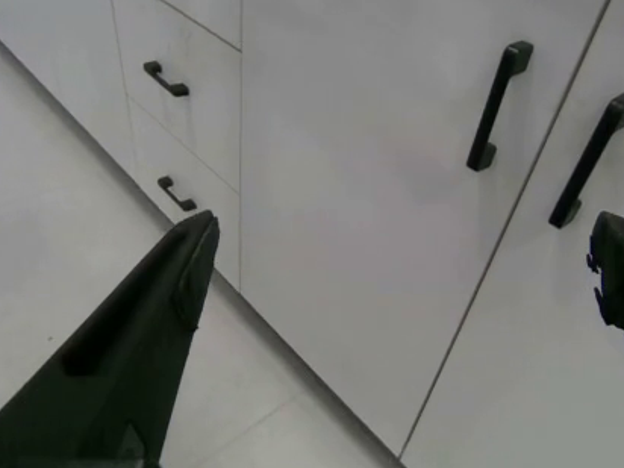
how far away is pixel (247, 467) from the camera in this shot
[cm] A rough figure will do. 76
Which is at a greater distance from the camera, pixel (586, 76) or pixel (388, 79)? pixel (388, 79)
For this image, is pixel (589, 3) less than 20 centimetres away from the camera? no
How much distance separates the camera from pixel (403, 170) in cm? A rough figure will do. 46
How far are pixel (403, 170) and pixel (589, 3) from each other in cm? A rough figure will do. 21
